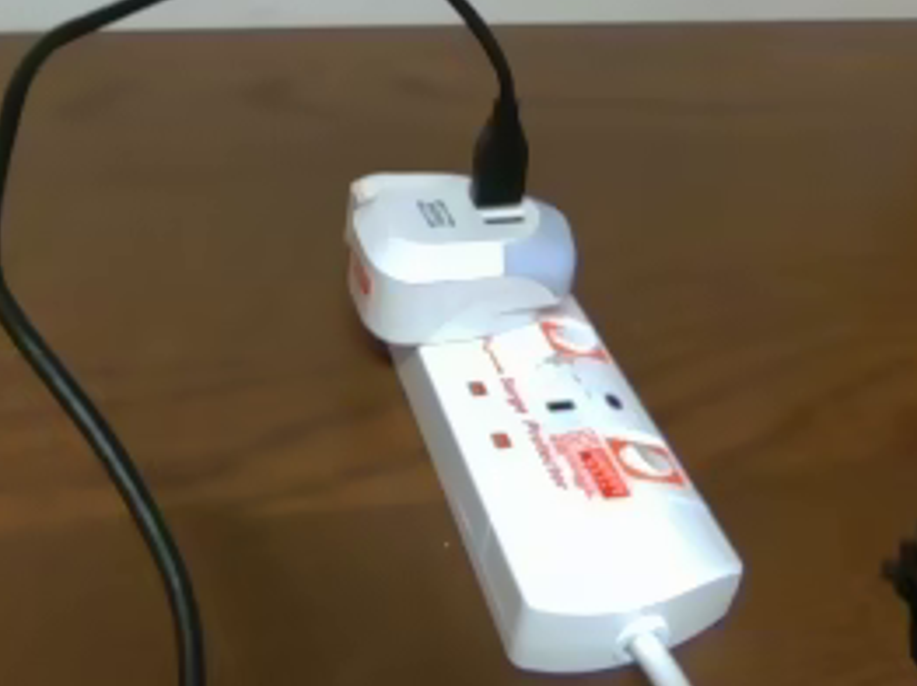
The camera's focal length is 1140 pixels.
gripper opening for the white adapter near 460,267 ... 69 millimeters.
